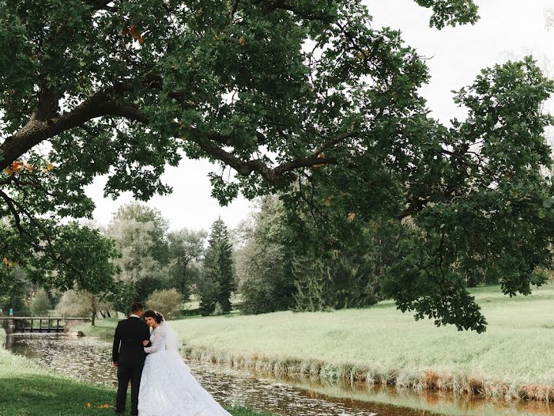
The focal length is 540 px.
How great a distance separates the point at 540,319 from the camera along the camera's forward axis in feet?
114

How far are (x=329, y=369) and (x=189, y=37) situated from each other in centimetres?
1814

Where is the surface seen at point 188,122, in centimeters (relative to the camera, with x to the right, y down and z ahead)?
(-151, -146, 923)

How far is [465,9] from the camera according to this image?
39.1 feet

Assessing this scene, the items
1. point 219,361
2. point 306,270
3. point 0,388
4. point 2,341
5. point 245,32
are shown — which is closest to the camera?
point 245,32

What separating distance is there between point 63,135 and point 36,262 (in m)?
3.82

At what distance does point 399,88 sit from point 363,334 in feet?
69.0

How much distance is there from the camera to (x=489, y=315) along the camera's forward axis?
38.3m

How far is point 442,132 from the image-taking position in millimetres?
10144

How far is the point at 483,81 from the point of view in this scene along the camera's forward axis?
10541 millimetres

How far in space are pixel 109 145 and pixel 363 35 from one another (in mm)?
7329

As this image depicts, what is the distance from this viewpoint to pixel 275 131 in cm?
1236

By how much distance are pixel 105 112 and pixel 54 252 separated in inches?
209

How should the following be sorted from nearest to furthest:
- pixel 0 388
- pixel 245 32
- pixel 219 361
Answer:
pixel 245 32 < pixel 0 388 < pixel 219 361

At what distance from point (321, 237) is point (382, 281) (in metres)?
2.77

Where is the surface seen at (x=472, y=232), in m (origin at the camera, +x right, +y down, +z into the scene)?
(3.51, 0.45, 9.97)

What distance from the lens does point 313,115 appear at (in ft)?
42.4

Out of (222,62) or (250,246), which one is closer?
(222,62)

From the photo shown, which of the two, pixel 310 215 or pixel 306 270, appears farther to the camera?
pixel 306 270

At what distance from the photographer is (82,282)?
1501cm

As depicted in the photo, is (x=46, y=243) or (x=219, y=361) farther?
(x=219, y=361)

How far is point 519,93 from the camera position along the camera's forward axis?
9980mm

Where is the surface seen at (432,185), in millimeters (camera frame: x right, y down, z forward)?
(3018, -436, 10728)
